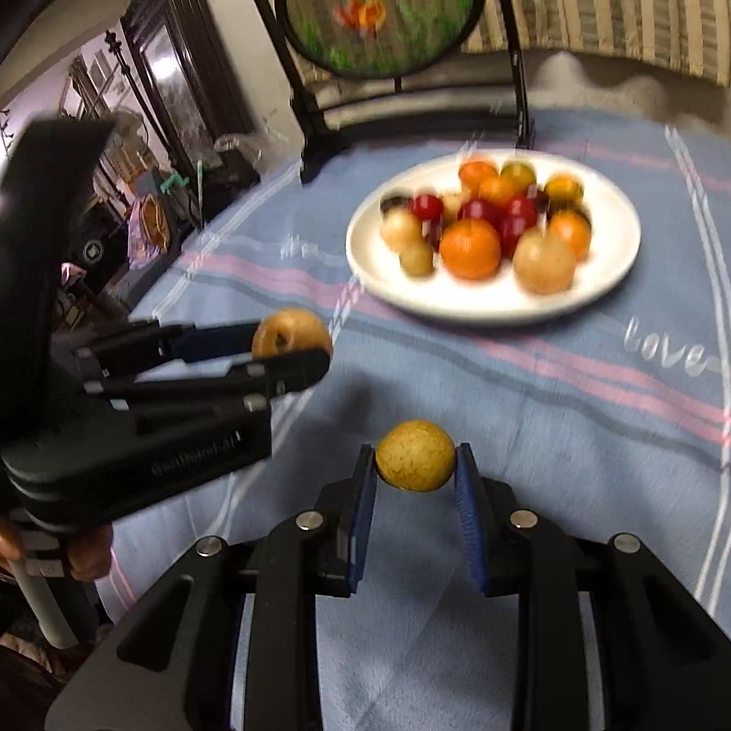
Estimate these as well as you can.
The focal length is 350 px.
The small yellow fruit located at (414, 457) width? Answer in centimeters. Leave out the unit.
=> 2.7
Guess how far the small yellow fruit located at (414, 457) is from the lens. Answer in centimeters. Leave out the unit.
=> 10.7
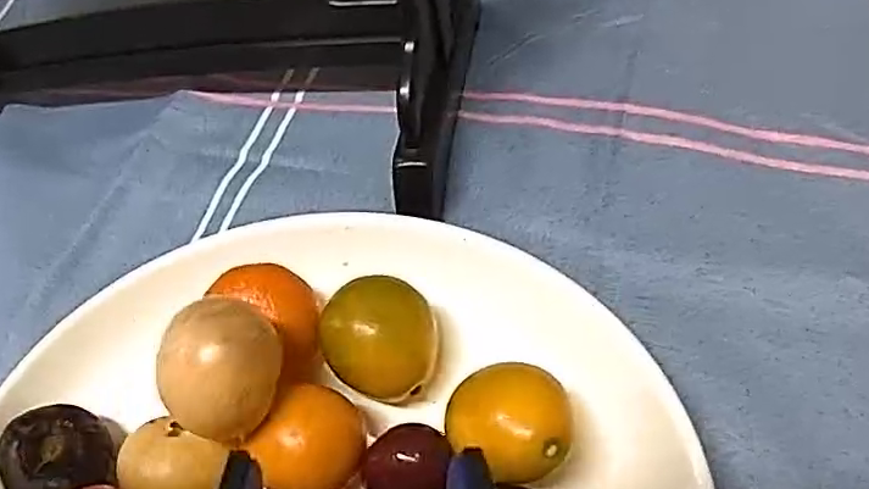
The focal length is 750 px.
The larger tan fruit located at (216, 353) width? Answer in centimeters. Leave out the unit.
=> 3.7
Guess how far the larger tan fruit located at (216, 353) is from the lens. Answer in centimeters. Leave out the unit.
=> 21.3
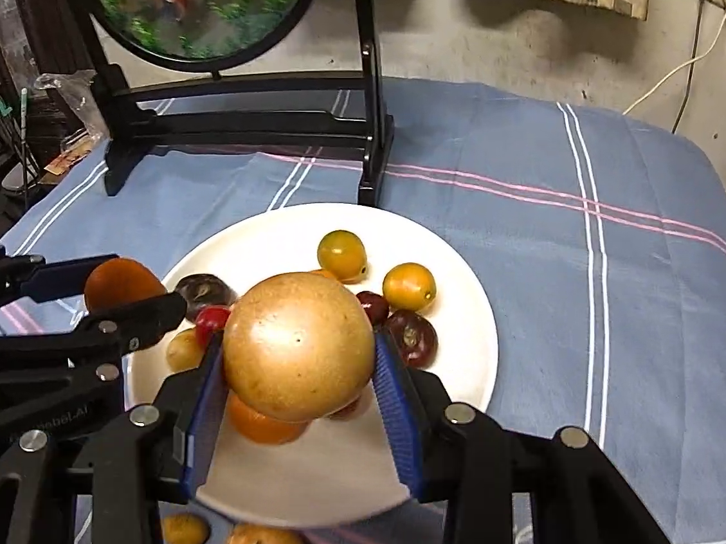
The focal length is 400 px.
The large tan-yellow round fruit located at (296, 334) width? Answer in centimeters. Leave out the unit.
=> 4.2
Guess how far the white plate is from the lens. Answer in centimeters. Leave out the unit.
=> 20.8
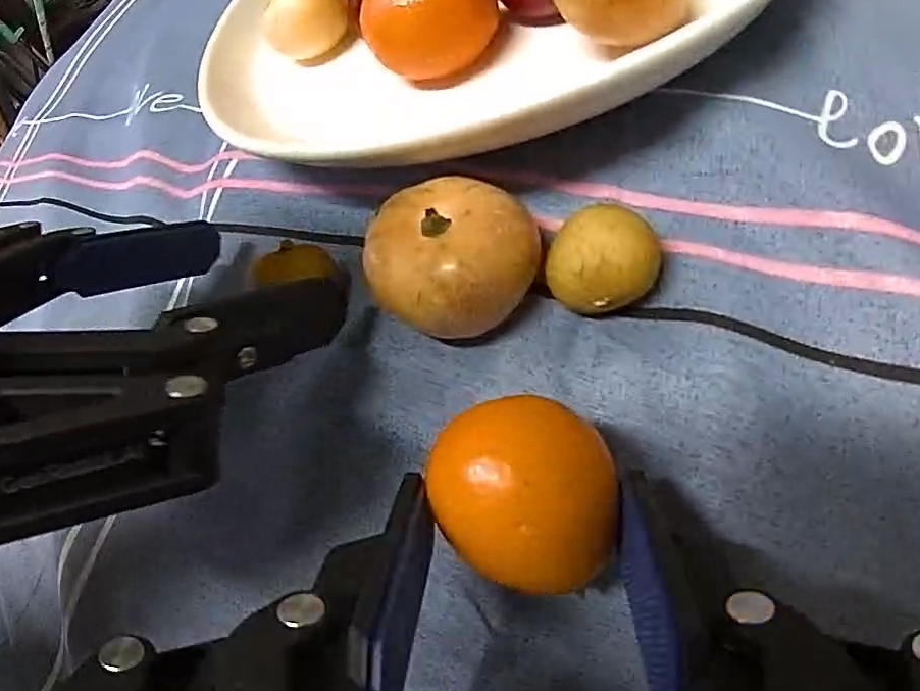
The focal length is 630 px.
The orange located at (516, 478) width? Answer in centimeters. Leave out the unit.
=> 3.4
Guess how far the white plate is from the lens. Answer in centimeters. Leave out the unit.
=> 21.5
